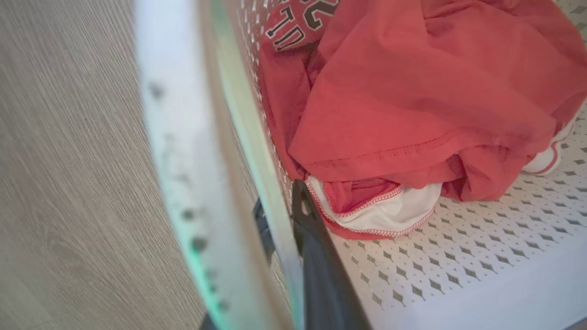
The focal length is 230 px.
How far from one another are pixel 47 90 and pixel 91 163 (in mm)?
78

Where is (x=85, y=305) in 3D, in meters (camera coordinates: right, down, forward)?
(-0.250, 0.180, 0.255)

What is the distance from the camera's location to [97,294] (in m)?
0.254

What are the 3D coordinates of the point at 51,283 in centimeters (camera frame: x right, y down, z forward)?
(-28.1, 14.8, 24.3)

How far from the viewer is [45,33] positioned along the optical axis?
19.0 cm

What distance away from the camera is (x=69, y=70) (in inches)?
7.85

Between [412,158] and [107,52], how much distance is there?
0.272 metres

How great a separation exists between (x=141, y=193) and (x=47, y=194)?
9.7 cm

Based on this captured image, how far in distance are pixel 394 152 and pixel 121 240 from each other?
0.950 feet

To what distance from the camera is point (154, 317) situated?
10.66 inches

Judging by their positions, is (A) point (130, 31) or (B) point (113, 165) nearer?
(A) point (130, 31)

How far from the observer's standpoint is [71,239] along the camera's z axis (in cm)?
23.5

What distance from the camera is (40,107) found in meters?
0.203

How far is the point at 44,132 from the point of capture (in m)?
0.208

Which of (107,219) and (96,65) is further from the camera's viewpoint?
(107,219)

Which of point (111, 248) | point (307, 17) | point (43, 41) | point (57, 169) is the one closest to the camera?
point (307, 17)

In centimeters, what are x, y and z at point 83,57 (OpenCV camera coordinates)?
(-19.2, -9.1, 19.9)

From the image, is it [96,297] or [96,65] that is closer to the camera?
[96,65]

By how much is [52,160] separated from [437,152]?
34.1 centimetres

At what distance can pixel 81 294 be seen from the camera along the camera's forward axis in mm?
251

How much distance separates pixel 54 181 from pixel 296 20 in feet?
0.922

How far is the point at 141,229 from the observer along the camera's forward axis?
24.2 cm

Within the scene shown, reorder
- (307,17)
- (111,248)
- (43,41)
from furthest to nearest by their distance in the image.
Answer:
(111,248), (43,41), (307,17)
